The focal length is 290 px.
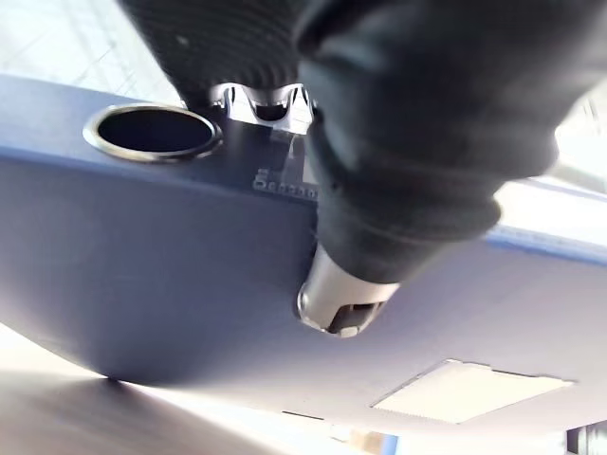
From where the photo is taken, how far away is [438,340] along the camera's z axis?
6.19 inches

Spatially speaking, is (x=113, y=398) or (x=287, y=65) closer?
(x=287, y=65)

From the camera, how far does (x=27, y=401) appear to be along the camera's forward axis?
0.14 metres

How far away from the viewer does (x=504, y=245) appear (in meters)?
0.11

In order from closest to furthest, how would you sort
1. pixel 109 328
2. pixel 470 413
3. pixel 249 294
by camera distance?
pixel 249 294 → pixel 109 328 → pixel 470 413

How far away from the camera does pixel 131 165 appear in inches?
3.22

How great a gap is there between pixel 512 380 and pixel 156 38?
25.3 centimetres

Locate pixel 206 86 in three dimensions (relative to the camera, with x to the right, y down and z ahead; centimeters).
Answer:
(-3.3, -4.6, 8.9)

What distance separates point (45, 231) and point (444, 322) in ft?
0.57

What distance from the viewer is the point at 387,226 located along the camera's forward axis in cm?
6.9

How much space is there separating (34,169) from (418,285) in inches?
5.35

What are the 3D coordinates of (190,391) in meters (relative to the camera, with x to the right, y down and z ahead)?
(-0.098, 0.124, 0.230)

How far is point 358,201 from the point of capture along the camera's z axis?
66mm

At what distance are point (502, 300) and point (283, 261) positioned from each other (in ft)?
0.36

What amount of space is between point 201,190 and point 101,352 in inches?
6.50

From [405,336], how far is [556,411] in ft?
0.52

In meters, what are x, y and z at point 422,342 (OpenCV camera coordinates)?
(0.059, 0.057, 0.154)

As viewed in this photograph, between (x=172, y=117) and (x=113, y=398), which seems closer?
(x=172, y=117)

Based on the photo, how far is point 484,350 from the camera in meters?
0.18

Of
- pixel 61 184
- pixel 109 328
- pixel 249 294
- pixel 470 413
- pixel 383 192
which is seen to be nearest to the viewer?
pixel 383 192

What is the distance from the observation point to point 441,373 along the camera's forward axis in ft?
0.60

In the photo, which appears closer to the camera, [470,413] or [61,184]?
[61,184]

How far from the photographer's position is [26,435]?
0.11m
